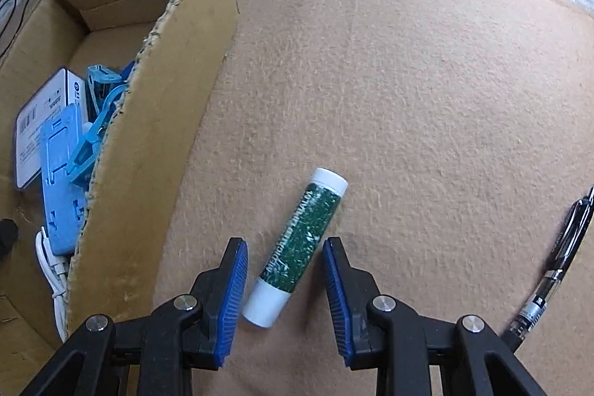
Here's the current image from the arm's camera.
Relative to the green lip balm tube, which way is the cardboard box at <157, 4> in the photo: right or left? left
If the green lip balm tube were slid to the cardboard box at <157, 4>, which way would it move in the image, down or up? up
I'm curious, is the green lip balm tube wider than 3 cm? Reply YES or NO. NO
For the green lip balm tube to reach the cardboard box at <157, 4>, which depth direction relative to the camera is needed: farther or closer? farther
